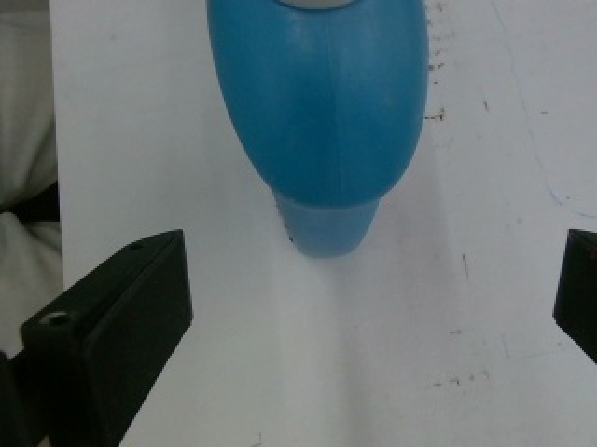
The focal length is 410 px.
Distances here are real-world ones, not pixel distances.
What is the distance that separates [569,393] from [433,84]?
20.8cm

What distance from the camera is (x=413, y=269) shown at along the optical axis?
0.241m

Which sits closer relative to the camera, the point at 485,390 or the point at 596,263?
the point at 596,263

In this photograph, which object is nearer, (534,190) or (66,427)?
(66,427)

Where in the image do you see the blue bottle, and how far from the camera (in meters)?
(321, 112), 0.091 meters

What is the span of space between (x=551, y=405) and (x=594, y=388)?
0.028m

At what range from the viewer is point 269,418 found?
23.1 cm

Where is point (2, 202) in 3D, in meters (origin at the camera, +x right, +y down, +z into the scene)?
(-0.322, -0.024, 0.472)

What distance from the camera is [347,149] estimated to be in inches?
3.75

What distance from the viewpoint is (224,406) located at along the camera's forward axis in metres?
0.234

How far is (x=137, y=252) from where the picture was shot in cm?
8.8

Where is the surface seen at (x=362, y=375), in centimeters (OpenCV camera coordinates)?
(3.8, 8.8, 23.2)

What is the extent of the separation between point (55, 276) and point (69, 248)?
15.9 centimetres

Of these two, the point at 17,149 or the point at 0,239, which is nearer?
the point at 0,239

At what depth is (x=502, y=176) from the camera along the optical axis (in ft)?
0.813

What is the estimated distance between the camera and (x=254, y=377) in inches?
9.30

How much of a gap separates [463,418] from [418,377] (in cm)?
3.4

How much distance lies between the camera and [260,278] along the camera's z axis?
246 mm
